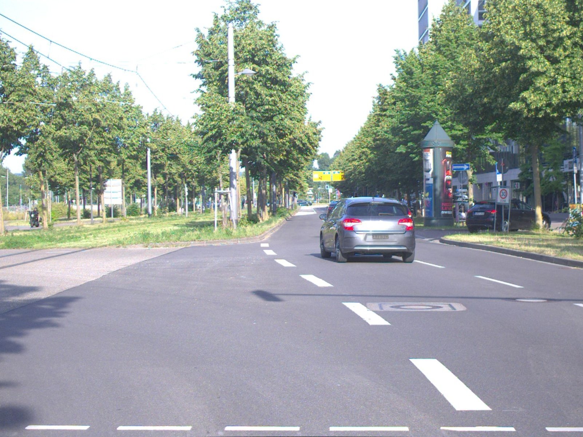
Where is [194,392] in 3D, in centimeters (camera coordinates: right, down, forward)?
(-76, 134, 974)

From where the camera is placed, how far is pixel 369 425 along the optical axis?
8420 millimetres

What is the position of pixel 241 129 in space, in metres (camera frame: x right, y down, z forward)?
(-1.92, -3.40, 48.22)

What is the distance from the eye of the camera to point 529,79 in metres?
38.2

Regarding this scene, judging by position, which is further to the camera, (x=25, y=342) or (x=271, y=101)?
(x=271, y=101)

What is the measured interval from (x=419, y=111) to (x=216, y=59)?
1338 centimetres

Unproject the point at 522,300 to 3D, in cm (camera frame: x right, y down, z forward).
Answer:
(338, 119, 1828)

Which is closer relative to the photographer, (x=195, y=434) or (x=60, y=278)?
(x=195, y=434)

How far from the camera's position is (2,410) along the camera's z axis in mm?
9004

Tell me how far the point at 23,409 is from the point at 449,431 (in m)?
3.13

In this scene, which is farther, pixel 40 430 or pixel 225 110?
pixel 225 110

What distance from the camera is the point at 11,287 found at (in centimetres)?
2023

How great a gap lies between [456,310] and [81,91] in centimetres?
5480

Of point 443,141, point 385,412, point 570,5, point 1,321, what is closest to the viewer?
point 385,412

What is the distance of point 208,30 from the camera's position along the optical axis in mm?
58516

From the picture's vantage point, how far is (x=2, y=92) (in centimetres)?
5875

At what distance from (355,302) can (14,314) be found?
490 cm

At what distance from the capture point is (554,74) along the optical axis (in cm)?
3657

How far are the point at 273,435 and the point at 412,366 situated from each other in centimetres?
320

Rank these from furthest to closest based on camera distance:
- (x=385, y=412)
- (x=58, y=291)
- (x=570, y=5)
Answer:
1. (x=570, y=5)
2. (x=58, y=291)
3. (x=385, y=412)

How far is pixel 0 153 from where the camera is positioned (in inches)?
2261

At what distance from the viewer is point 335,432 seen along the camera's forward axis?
8141mm

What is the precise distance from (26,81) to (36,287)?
38.8 m
